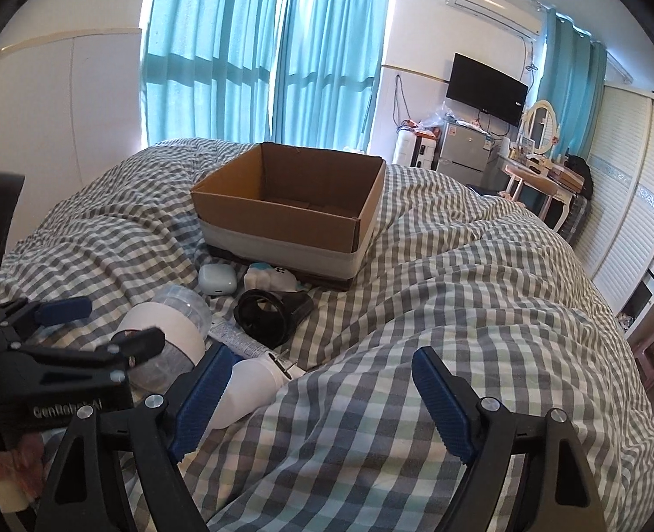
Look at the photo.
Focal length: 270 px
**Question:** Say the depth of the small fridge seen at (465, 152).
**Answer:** Approximately 172.3 cm

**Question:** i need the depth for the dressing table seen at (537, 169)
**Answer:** Approximately 161.9 cm

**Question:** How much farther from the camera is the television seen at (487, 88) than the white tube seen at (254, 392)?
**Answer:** Approximately 143.1 cm

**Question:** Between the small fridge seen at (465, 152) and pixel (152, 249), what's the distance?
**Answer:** Approximately 209.8 cm

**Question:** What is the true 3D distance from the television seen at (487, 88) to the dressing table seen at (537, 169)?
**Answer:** Approximately 79.1 cm

